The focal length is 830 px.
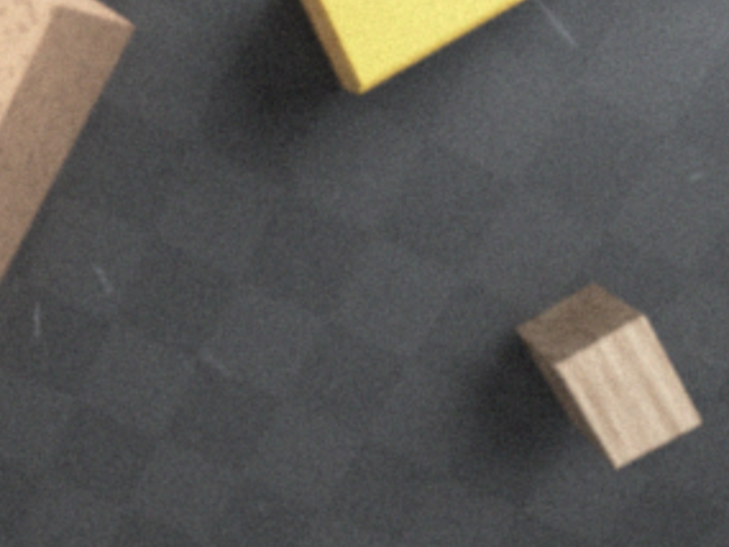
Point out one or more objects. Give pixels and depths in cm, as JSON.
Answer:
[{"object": "block", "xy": [610, 374], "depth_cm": 23.2}]

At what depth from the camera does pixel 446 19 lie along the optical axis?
203 mm

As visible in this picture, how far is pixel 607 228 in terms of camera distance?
10.28 inches

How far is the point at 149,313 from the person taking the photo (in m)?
0.25

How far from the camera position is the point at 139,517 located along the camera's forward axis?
0.27 metres

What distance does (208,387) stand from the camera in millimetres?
258
